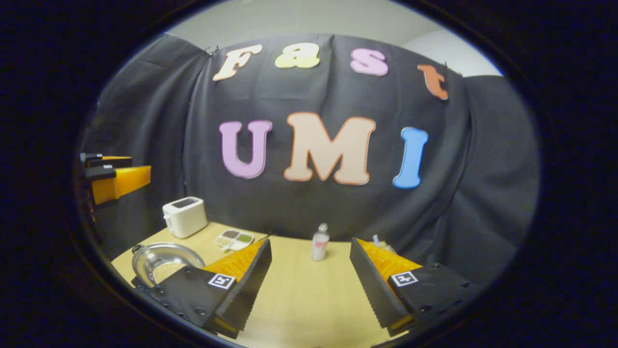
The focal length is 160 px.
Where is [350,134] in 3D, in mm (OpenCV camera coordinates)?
(171, -207, 610)

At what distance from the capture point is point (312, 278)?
456 millimetres

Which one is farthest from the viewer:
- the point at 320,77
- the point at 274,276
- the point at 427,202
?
the point at 427,202

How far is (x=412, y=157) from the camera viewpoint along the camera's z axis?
1.975 ft

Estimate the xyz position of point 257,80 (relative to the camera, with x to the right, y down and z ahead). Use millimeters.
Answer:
(-253, -534, 577)

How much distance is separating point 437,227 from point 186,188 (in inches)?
60.86

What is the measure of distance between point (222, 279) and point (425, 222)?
37.02 inches

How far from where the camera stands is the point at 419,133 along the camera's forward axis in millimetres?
569

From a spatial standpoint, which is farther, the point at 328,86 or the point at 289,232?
the point at 289,232

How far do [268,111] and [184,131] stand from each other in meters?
0.564

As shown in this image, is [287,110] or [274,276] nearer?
[274,276]

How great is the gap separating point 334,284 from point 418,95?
0.999 m

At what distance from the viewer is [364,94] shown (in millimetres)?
558

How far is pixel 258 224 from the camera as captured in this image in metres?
0.762

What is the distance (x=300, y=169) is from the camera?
0.669 m

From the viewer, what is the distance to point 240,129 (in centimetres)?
65.0

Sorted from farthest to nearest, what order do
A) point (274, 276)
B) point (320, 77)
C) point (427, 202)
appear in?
point (427, 202) → point (320, 77) → point (274, 276)

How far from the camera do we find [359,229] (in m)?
0.717

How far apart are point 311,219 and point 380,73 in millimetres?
875

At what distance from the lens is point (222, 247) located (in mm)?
537

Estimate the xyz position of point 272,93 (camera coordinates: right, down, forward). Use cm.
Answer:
(-16.8, -43.5, 59.2)

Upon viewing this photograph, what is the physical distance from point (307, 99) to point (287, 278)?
0.804 m

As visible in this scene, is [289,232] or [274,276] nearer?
[274,276]
